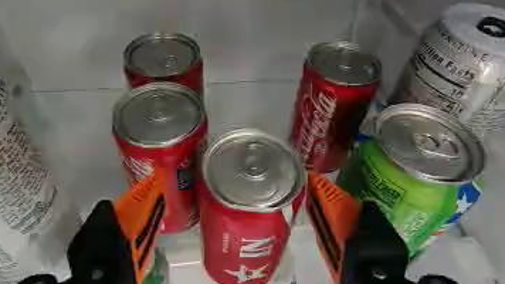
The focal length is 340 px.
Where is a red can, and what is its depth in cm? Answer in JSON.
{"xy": [253, 173], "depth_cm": 17.4}
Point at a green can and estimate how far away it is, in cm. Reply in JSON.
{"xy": [423, 156], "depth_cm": 16.6}
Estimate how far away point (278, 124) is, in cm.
37.7
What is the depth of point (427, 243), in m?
0.186
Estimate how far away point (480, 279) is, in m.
0.241
